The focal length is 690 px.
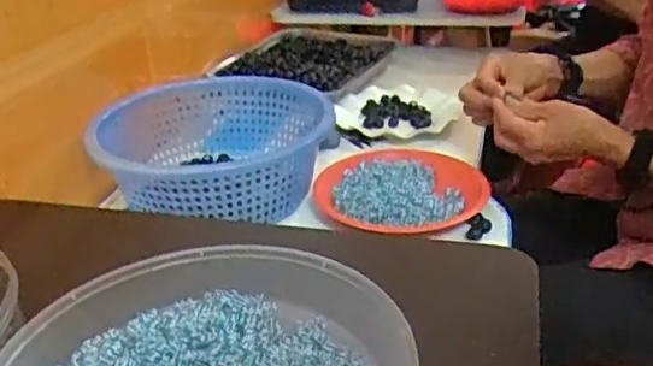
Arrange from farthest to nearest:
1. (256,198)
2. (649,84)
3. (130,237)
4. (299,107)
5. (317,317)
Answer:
1. (299,107)
2. (649,84)
3. (256,198)
4. (130,237)
5. (317,317)

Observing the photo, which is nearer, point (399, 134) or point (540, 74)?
point (540, 74)

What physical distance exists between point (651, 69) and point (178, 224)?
0.580 meters

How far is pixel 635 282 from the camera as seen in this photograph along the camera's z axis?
0.769 m

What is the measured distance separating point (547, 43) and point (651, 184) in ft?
4.702

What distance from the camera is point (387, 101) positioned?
43.03 inches

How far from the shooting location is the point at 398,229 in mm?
729

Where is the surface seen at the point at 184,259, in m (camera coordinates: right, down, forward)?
(-0.099, 0.054, 0.484)

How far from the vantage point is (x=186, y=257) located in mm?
486

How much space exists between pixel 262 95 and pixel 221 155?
0.100 meters

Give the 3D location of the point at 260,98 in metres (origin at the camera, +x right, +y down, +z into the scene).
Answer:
(-0.090, -0.117, 0.950)

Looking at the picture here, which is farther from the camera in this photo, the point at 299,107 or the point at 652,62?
the point at 299,107

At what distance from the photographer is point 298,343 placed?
0.433 metres

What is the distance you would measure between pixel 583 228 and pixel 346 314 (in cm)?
60.1

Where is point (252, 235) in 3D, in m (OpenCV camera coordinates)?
(-0.062, 0.044, 0.580)

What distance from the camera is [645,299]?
2.496 feet

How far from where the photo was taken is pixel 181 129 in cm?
95.8

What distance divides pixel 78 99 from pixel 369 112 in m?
0.425

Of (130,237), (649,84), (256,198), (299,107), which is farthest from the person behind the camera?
(299,107)

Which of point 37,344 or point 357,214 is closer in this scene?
point 37,344

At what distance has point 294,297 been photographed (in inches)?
18.78

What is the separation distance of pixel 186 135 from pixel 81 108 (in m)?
0.158

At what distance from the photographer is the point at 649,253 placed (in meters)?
0.779
